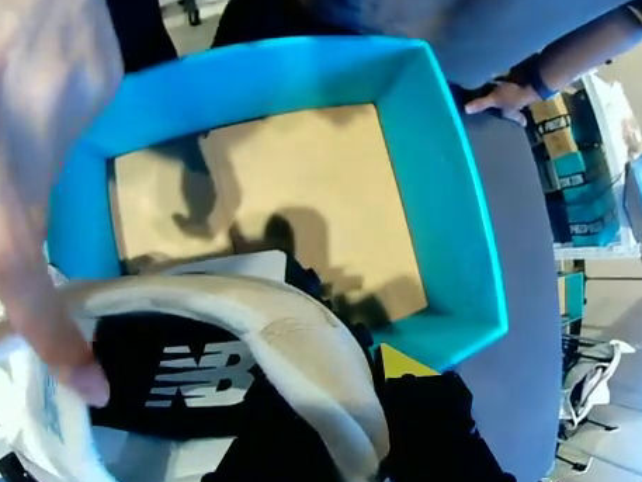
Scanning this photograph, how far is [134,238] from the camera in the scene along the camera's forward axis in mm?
292

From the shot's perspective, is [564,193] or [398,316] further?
[564,193]

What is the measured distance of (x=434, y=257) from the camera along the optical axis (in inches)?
12.77

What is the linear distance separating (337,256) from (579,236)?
1.25m

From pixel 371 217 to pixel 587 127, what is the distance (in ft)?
3.91

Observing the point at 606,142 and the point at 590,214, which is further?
the point at 590,214

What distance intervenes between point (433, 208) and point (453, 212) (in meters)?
0.03

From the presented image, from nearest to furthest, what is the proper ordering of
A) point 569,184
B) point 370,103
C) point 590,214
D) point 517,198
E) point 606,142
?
point 370,103
point 517,198
point 606,142
point 590,214
point 569,184

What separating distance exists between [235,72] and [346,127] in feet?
0.56

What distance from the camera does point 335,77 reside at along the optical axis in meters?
0.28

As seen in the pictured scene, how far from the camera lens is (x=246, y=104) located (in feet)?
0.94

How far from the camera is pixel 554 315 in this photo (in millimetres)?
433

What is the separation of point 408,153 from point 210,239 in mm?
245

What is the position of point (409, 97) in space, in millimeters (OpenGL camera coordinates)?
(93, 157, -285)

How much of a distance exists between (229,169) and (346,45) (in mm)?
183

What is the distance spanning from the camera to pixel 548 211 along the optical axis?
107.6 centimetres

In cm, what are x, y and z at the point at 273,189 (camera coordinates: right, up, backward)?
(-5.5, 5.9, -33.0)

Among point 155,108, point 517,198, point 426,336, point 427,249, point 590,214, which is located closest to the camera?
point 155,108

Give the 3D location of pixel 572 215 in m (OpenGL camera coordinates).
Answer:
(1.095, 0.110, -0.950)

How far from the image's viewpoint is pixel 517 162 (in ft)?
1.40

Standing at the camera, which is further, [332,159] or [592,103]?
[592,103]

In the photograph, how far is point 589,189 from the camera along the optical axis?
0.84 m

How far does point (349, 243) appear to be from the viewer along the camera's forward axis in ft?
1.14
